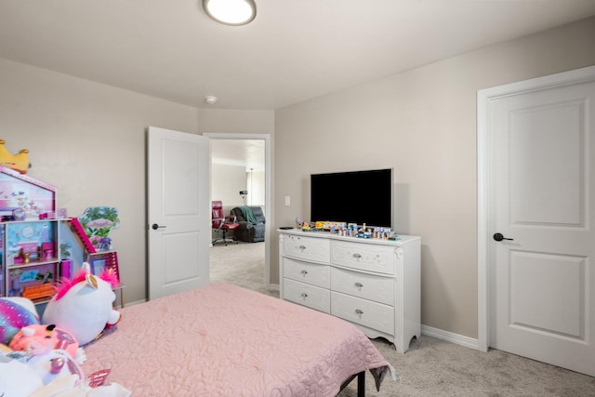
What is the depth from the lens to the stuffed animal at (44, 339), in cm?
112.7
